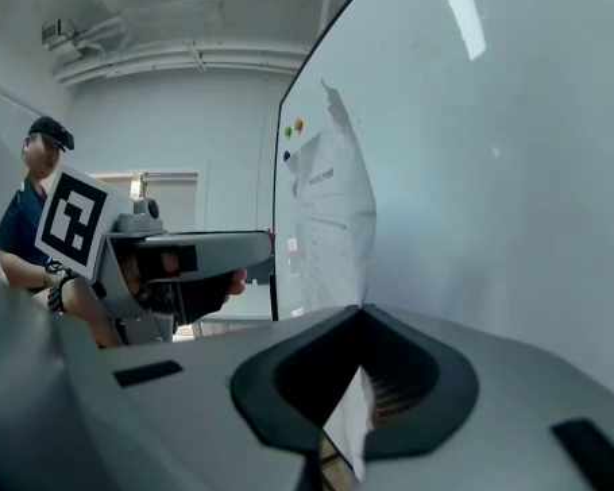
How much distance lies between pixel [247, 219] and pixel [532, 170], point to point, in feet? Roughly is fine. 6ft
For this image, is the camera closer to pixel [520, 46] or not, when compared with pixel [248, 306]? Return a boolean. true
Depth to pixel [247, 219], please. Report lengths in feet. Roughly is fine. 6ft
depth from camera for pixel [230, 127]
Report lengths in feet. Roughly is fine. 6ft
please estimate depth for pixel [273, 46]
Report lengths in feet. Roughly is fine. 4ft
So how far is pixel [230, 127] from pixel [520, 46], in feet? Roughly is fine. 7ft
